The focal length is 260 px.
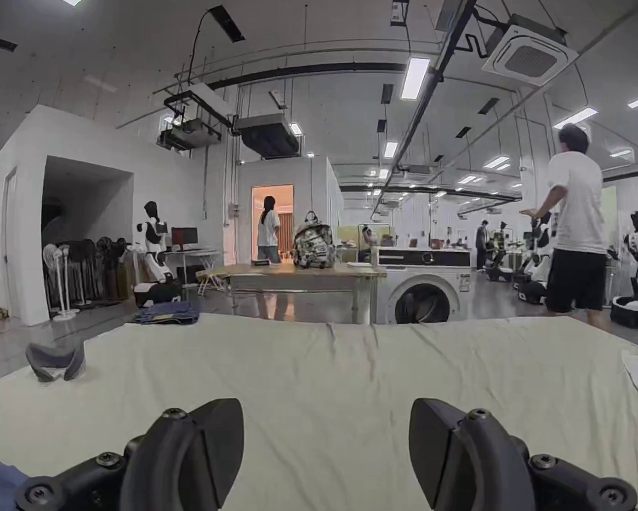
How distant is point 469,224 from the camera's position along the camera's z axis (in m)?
6.754

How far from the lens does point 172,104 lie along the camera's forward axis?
13.985ft

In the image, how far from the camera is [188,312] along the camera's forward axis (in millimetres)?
946

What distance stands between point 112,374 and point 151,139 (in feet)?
20.453

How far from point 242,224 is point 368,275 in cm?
598.0

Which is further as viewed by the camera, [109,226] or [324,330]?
[109,226]

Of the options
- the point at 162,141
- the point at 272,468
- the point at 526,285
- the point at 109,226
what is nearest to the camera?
the point at 272,468

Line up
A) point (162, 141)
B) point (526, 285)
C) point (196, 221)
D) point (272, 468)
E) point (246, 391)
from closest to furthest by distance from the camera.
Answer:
point (272, 468) → point (246, 391) → point (526, 285) → point (162, 141) → point (196, 221)

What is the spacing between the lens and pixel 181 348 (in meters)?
0.670

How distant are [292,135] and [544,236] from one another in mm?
5644

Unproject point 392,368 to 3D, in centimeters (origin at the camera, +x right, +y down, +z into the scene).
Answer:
(18.4, 28.0, 59.3)

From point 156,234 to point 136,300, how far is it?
100.3 centimetres

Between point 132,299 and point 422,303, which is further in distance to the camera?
point 132,299

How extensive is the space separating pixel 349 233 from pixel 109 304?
6.380m

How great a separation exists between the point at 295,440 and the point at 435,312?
1.393 metres

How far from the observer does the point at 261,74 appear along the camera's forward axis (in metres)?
3.649

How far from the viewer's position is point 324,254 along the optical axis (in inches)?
58.16

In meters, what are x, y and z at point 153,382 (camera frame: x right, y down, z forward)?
(-0.379, 0.277, 0.470)

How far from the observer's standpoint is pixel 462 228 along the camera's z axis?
6.796 meters

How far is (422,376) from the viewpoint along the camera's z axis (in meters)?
0.538

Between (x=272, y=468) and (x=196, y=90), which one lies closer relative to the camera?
(x=272, y=468)

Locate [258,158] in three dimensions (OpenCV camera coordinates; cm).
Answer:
(-165.6, -267.5, 679.8)

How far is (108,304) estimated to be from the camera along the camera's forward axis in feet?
11.217
